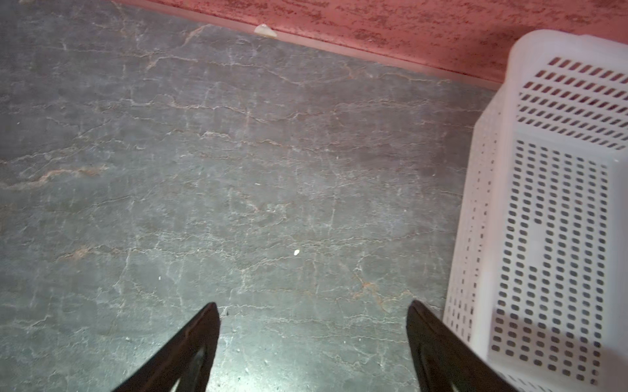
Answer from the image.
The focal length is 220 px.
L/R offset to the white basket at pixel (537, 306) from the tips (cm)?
27 centimetres right, approximately.

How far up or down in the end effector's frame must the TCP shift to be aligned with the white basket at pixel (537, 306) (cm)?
The gripper should go 14 centimetres down.

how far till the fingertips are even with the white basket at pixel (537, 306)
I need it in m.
About 0.11 metres along the axis.

